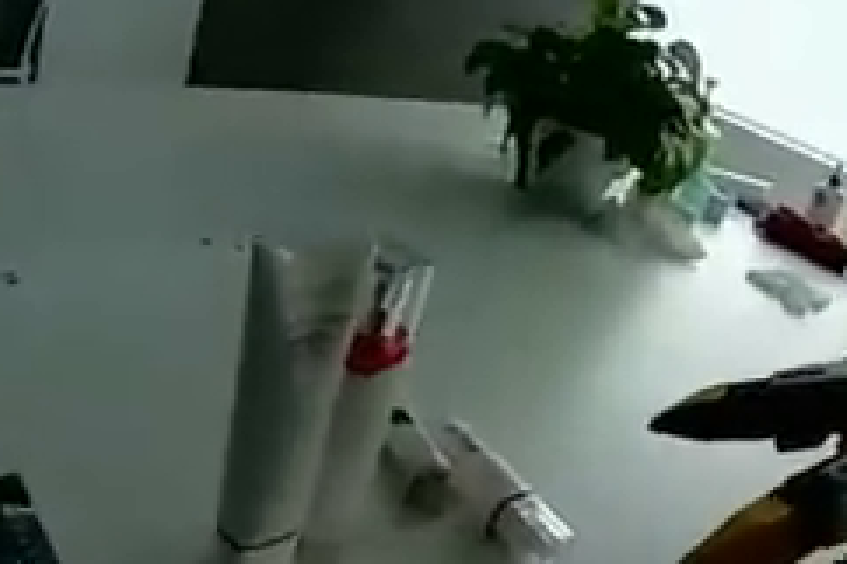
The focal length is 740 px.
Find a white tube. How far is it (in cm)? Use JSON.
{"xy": [306, 292], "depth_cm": 27.4}
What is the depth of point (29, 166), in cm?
72.8
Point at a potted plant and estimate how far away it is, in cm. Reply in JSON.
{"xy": [603, 99], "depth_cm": 103.6}
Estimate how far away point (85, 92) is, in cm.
104.5
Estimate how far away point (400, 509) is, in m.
0.411
